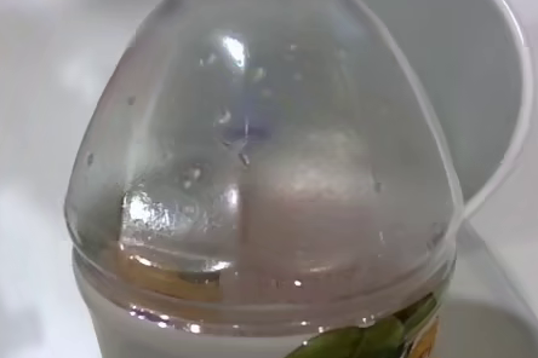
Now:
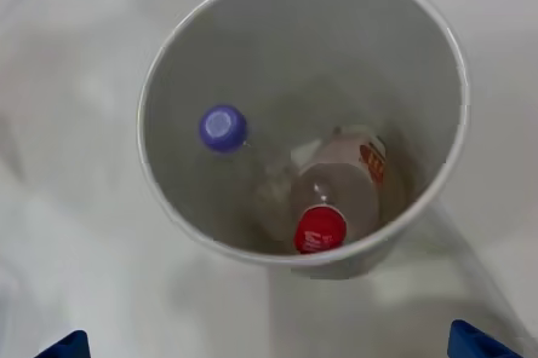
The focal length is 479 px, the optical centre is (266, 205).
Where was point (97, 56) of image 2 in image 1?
[76, 38]
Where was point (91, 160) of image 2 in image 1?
[69, 151]
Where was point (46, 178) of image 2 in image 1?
[18, 171]
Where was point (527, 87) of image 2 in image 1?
out of view
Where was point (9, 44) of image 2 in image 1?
out of view
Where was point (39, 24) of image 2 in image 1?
[10, 3]
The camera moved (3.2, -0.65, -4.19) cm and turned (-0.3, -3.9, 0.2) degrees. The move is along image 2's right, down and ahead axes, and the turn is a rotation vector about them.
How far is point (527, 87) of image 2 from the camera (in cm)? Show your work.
Same point in image 1: out of view, so can't triangulate
Depth by eye ≈ 49.5 cm
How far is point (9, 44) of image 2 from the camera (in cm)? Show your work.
Same point in image 1: out of view, so can't triangulate
Depth by eye ≈ 68.3 cm
